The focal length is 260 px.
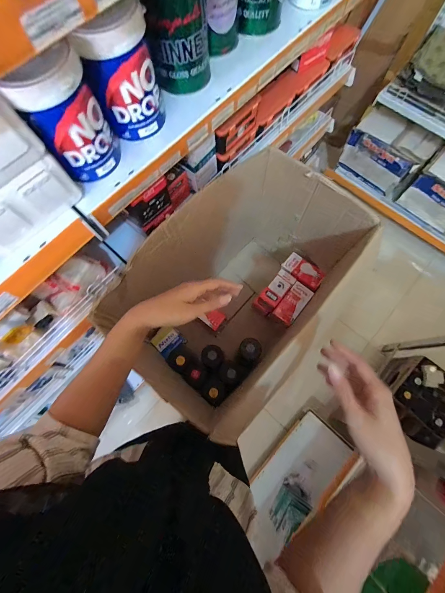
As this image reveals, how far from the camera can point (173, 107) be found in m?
0.471

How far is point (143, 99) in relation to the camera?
1.286 feet

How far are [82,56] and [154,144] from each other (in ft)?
0.470

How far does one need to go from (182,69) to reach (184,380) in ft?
2.250

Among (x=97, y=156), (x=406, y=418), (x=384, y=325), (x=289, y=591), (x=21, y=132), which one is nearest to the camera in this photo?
(x=289, y=591)

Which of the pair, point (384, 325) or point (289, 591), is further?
point (384, 325)

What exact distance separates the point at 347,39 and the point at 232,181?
23.02 inches

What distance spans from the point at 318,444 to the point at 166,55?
1.339 metres

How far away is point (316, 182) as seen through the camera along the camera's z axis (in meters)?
0.581

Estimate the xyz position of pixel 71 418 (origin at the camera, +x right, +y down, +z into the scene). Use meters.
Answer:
(-0.194, 0.157, 0.332)

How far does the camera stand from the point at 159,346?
79.5cm

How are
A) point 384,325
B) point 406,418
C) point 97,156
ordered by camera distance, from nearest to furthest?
point 97,156 < point 406,418 < point 384,325

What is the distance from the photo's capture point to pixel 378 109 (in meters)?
1.364

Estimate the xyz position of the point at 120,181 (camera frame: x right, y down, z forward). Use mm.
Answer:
(-167, -190, 424)

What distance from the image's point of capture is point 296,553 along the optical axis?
29.8cm

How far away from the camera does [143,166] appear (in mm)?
433

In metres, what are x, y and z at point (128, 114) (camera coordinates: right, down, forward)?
(-0.148, -0.284, 0.402)

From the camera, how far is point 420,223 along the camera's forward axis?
4.731 ft

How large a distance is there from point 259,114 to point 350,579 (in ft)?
2.761

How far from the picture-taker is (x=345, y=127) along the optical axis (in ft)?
5.623

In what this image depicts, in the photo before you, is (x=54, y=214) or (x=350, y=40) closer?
(x=54, y=214)

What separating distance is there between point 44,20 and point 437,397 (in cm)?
140.6

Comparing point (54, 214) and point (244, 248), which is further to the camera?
point (244, 248)
